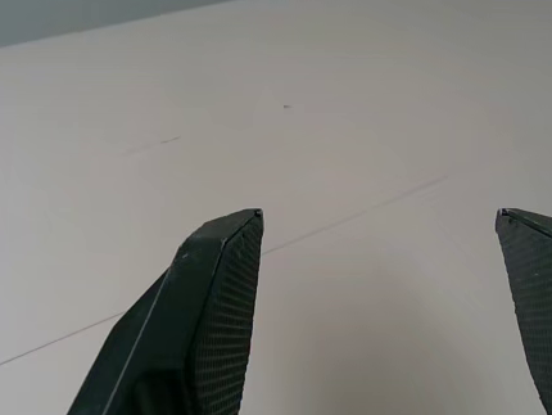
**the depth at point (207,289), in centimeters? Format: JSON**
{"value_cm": 6.9}

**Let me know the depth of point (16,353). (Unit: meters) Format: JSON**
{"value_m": 0.303}

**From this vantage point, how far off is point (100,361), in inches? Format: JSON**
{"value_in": 2.6}

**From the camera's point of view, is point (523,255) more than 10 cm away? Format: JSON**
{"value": false}

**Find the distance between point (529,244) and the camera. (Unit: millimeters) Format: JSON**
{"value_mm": 84}

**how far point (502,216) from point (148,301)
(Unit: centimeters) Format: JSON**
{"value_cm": 6.9}

